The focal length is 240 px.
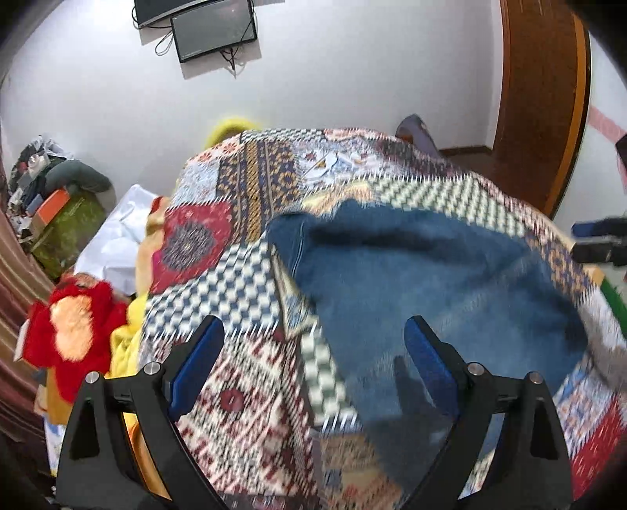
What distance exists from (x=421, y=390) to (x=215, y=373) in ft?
0.81

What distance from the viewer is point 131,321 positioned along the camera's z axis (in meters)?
0.32

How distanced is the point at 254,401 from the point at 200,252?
0.940 feet

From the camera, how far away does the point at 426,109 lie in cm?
134.8

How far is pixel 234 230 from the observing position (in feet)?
1.44

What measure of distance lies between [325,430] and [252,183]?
460 mm

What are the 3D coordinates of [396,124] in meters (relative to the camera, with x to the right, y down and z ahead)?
(0.555, -0.862, 1.398)

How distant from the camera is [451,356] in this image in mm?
73

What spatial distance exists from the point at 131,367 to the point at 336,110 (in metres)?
1.48

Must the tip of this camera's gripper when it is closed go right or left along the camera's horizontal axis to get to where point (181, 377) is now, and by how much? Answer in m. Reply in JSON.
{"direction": "left", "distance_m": 0.044}

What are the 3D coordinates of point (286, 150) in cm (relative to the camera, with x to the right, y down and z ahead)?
(-6.9, -24.7, 54.7)

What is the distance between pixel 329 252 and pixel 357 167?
35.8 cm

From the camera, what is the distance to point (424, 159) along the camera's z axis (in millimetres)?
505

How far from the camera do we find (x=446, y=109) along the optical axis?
1368 mm

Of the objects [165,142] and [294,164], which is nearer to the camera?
[294,164]

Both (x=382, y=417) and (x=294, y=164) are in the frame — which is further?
(x=294, y=164)

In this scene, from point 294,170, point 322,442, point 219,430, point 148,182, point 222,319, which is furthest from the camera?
point 148,182

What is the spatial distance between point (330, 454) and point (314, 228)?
225 millimetres

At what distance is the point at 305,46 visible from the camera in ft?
3.04

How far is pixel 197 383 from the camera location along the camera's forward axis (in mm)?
73

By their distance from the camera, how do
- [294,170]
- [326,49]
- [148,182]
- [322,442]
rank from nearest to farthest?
1. [322,442]
2. [294,170]
3. [326,49]
4. [148,182]

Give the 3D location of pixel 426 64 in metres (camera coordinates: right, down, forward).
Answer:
(0.739, -1.236, 1.098)

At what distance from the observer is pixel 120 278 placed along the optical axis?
459 millimetres

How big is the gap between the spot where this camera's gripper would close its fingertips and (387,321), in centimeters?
7.5

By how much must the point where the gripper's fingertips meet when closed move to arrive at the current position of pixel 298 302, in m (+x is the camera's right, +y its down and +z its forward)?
(-0.020, 0.028, 0.162)

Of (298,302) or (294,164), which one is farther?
(294,164)

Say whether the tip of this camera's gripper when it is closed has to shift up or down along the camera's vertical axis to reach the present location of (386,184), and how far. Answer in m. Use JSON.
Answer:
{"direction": "up", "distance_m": 0.152}
